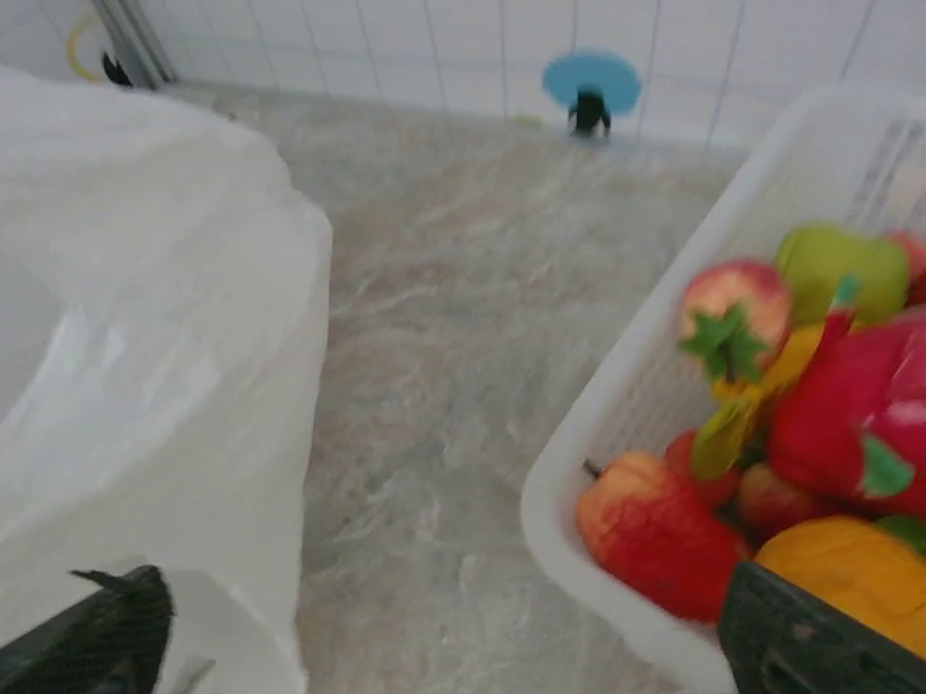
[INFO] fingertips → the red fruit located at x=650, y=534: 6.4 in
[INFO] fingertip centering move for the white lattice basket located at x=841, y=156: right 9.9 in; up 1.2 in
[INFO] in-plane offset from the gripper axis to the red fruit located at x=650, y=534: right 3.1 in; down 3.3 in
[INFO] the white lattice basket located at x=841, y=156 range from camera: 15.0 in
